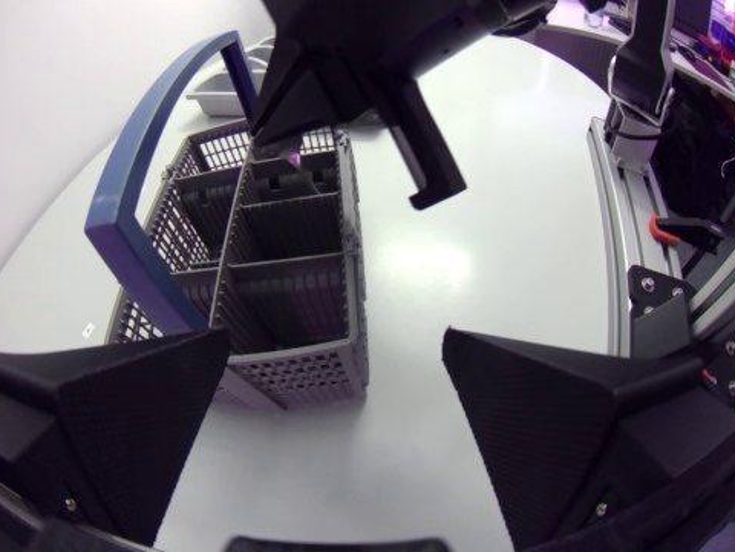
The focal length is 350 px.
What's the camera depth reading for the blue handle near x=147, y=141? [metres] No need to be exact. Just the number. 0.10
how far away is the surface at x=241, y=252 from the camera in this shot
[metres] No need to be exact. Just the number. 0.21
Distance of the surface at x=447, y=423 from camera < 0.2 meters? nope
